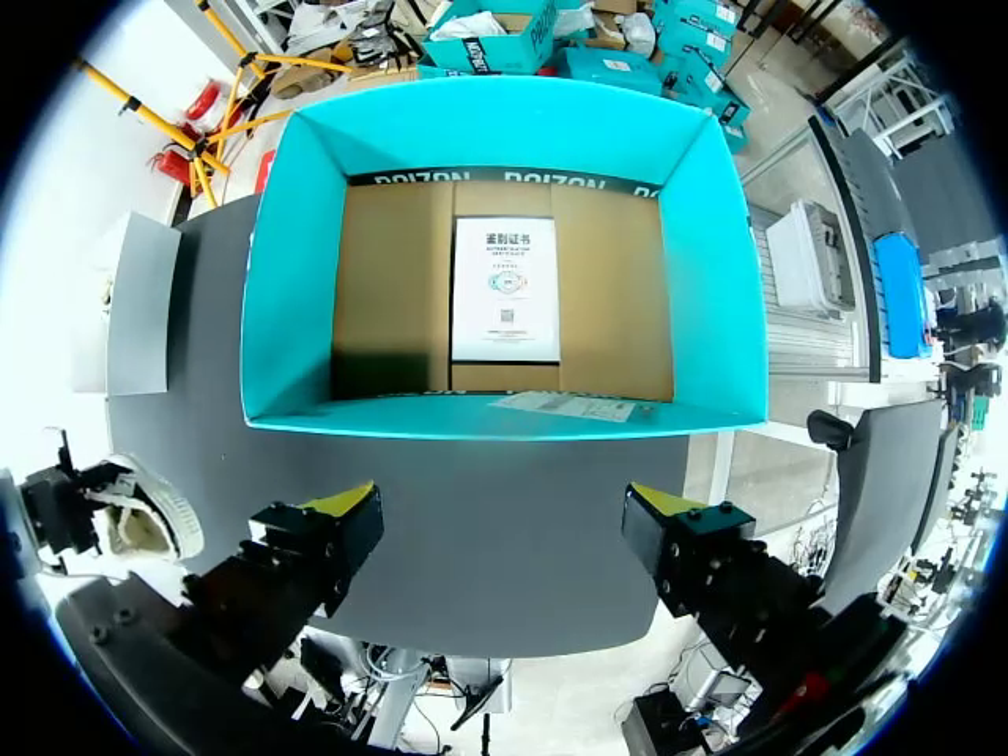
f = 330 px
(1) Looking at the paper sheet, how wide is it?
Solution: 4.5 inches
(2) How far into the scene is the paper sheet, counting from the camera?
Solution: 13.7 inches
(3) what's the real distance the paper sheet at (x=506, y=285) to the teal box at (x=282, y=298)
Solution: 8.9 inches
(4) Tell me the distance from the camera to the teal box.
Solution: 9.3 inches
